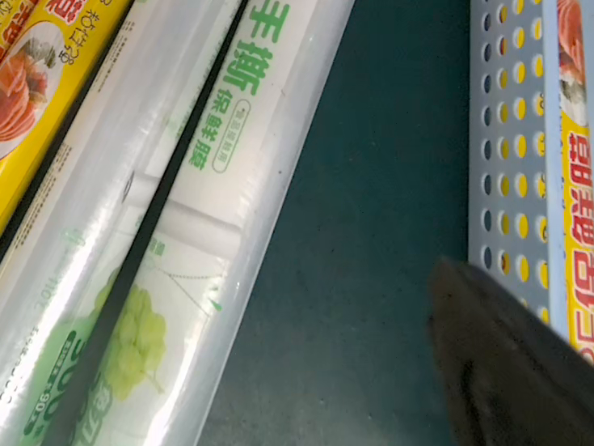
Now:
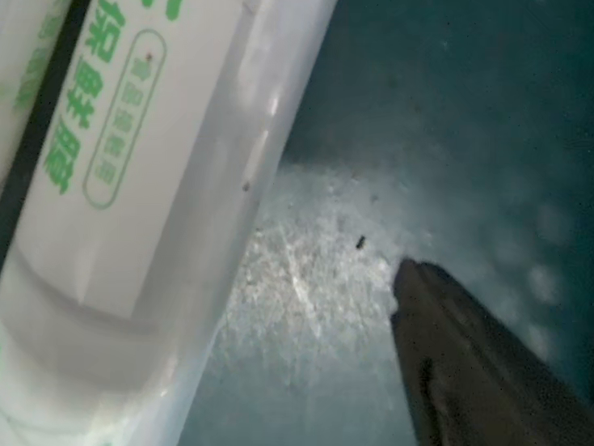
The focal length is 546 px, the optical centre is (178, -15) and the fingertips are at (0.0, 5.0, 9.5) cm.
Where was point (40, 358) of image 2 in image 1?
[189, 243]
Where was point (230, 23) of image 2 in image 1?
[276, 98]
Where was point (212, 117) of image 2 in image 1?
[268, 137]
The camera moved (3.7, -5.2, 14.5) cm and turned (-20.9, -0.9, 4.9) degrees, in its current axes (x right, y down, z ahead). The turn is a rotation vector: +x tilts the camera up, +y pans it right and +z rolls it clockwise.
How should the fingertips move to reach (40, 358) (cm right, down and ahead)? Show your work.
In image 1: (189, 243)
Lens distortion: small
With the camera's turn undone = (189, 243) rotated by (20.9, 0.9, -4.9) degrees = (208, 25)
Disparity in y = 25 - 358 = -333 px
Pixels from centre = 25 - (-15) = 40 px
Depth = (focal length * move down - pixels from centre * move ahead) / disparity = (546 * (-5.2) - 40 * 14.5) / (-333) = (-2839.2 - 580) / (-333) = -3419.2 / (-333) = 10.3 cm
Right of the camera ≈ -2.6 cm
Down from the camera ≈ 6.6 cm
Offset = (right, down, depth) - fingertips = (-2.6, 6.6, 10.3) - (0.0, 5.0, 9.5) = (-2.6, 1.6, 0.8) cm
Between the fingers? maybe
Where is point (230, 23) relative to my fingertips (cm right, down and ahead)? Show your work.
In image 1: (276, 98)
Lens distortion: small, but non-square pixels can throw off triangulation
Depth by eye ≈ 9.3 cm
Right of the camera = (x - centre x) * depth / focal length = (230 - 178) * 9.3 / 546 = 0.9 cm
Down from the camera = (y - centre y) * depth / focal length = (23 - (-15)) * 9.3 / 546 = 0.6 cm
Offset = (right, down, depth) - fingertips = (0.9, 0.6, 9.3) - (0.0, 5.0, 9.5) = (0.9, -4.4, -0.2) cm
Between the fingers? no
